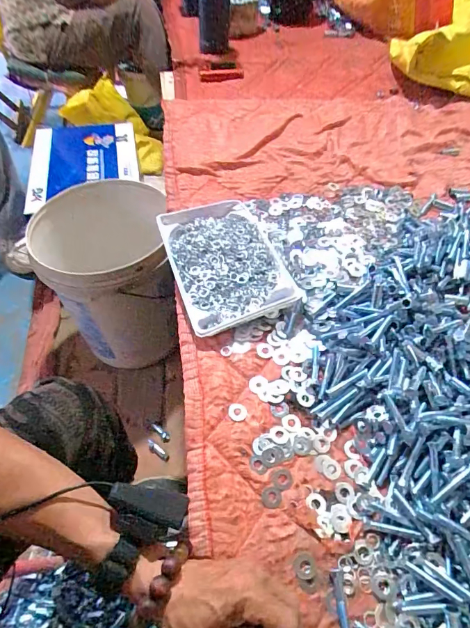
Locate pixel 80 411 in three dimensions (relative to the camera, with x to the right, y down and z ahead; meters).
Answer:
(-0.168, 0.106, 0.441)

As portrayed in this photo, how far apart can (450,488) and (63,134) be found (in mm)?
1129

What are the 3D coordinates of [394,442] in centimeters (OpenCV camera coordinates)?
(17.6, 14.1, 44.7)

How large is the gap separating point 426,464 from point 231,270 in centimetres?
33.8

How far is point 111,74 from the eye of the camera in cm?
124.2

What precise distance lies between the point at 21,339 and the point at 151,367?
0.342 meters

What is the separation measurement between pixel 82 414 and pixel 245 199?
1.404ft

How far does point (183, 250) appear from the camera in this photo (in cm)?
59.7

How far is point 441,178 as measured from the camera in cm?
72.6

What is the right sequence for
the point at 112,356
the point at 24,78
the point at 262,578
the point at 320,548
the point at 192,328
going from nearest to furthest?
the point at 262,578
the point at 320,548
the point at 192,328
the point at 112,356
the point at 24,78

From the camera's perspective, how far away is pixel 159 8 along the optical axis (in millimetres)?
949

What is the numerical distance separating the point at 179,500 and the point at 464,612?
0.274 metres

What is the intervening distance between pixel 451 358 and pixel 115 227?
719 millimetres

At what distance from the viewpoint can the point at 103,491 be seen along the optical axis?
1.200 ft

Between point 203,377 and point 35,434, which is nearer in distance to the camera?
point 35,434

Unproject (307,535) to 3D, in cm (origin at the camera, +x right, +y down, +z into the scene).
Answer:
(7.3, 22.3, 40.9)

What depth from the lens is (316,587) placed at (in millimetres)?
391

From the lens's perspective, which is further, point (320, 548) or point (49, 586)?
point (49, 586)

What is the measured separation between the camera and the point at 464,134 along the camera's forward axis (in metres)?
0.787

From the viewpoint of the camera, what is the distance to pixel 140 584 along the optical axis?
1.110ft

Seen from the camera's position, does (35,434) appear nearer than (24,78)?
Yes

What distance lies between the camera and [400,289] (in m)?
0.534

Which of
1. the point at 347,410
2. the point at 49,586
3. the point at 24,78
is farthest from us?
the point at 24,78
